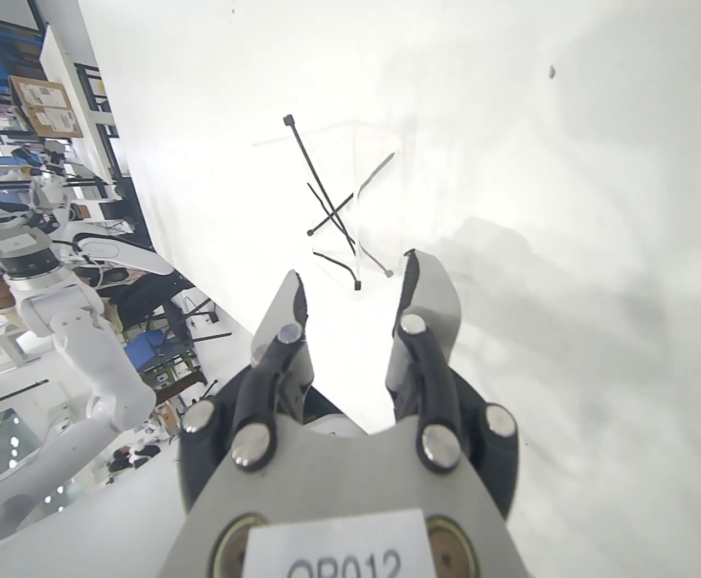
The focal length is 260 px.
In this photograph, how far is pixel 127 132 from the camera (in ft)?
1.581

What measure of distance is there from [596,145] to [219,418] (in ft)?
0.513

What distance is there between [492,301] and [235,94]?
0.275m

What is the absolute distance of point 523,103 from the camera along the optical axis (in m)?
0.101

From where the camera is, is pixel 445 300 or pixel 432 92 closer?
pixel 445 300

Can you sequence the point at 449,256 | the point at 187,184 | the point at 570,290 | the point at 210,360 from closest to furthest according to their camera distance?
the point at 570,290 < the point at 449,256 < the point at 187,184 < the point at 210,360

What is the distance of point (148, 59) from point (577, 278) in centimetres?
51.5

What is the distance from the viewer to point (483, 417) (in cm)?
6.4

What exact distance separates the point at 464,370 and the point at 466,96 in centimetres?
15.1

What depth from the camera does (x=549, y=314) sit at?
0.390 ft

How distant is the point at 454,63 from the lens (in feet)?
0.369

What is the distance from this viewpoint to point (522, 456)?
0.149 metres

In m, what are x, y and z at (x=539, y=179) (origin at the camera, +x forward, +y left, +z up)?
(0.106, -0.079, 0.042)

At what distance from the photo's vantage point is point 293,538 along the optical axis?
53 mm

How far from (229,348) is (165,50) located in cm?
333.4

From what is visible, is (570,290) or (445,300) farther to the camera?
(570,290)

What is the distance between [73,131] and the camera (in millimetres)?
1199

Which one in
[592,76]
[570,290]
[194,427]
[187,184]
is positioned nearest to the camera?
[194,427]

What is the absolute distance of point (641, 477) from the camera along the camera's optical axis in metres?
0.113

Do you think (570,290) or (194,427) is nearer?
(194,427)

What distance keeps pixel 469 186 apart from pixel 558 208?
0.038m

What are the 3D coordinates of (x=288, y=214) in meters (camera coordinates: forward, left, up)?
(0.231, 0.061, 0.058)

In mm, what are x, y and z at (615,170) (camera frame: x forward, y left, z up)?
(90, -96, 39)
